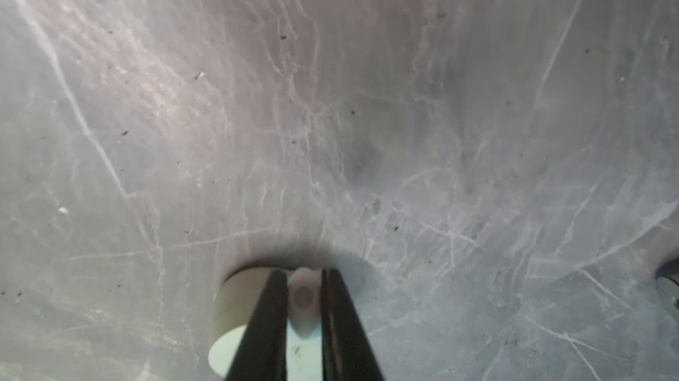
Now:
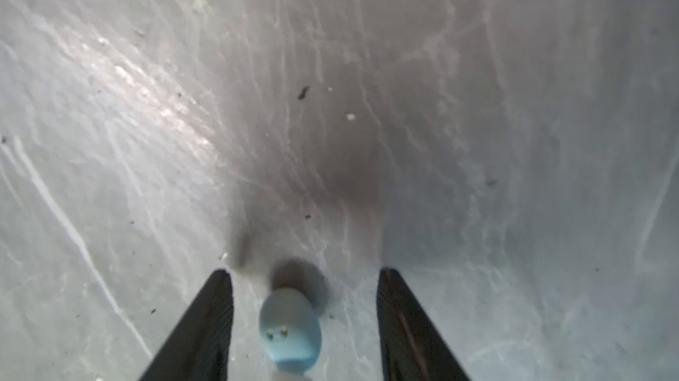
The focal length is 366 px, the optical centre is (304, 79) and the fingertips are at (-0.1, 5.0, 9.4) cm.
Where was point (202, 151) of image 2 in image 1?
out of view
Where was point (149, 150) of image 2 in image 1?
out of view
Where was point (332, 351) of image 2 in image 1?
[291, 176]
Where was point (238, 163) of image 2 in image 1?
out of view
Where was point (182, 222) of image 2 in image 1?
[162, 35]
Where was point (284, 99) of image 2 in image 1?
out of view
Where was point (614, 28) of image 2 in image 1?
out of view
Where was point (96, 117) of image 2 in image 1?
out of view
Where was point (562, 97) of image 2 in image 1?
out of view
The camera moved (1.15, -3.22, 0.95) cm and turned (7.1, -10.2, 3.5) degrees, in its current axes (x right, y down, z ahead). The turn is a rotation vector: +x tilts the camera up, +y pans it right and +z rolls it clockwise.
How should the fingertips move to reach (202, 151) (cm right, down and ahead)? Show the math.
Match in image 1: out of view, so can't triangulate
Estimated depth: about 8.9 cm
Right of the camera: about -2.5 cm
Down from the camera: about 1.6 cm
From the fingertips = (right, down, depth) - fingertips = (-2.5, 1.6, 8.9) - (-0.1, 5.0, 9.4) = (-2.4, -3.4, -0.5) cm
Between the fingers? no
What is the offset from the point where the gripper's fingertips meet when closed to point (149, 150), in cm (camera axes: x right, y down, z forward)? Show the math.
Match in image 1: out of view, so can't triangulate
Estimated depth: about 8.9 cm
Right of the camera = (x - centre x) * depth / focal length = (149 - 304) * 8.9 / 366 = -3.8 cm
Down from the camera = (y - centre y) * depth / focal length = (150 - 79) * 8.9 / 366 = 1.7 cm
From the fingertips = (right, down, depth) - fingertips = (-3.8, 1.7, 8.9) - (-0.1, 5.0, 9.4) = (-3.7, -3.3, -0.5) cm
Between the fingers? no
